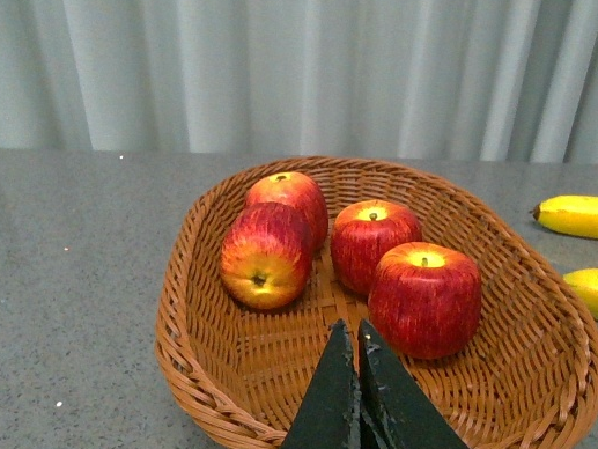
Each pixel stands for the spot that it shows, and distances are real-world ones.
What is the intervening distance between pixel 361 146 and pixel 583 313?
486 mm

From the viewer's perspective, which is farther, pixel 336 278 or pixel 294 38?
pixel 294 38

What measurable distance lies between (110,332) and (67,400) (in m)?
0.060

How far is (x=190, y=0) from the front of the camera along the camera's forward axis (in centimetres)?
58.0

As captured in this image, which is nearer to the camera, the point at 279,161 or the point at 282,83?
the point at 279,161

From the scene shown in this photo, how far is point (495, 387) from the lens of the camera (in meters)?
0.273

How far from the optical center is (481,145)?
26.55 inches

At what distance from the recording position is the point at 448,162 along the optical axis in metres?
0.661

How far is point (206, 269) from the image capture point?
318 mm

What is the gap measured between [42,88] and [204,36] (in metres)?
0.264

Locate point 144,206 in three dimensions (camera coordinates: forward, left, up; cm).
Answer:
(51.1, 17.1, 2.0)

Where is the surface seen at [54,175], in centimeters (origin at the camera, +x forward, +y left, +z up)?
(59.1, 31.3, 6.3)

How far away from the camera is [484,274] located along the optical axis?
1.100 feet

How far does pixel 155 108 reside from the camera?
680 mm

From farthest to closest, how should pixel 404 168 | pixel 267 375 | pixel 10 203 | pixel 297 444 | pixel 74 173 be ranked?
pixel 74 173
pixel 10 203
pixel 404 168
pixel 267 375
pixel 297 444

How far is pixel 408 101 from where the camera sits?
0.635 meters

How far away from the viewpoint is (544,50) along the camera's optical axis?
24.53 inches

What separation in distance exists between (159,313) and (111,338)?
0.325 feet

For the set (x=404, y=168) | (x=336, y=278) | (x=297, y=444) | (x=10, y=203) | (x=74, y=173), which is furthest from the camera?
(x=74, y=173)

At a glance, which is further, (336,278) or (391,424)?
(336,278)

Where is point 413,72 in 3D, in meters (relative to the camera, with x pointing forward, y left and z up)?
(0.614, -0.152, 0.202)

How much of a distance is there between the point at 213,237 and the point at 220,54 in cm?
36.7

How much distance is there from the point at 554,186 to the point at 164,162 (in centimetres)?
51.3
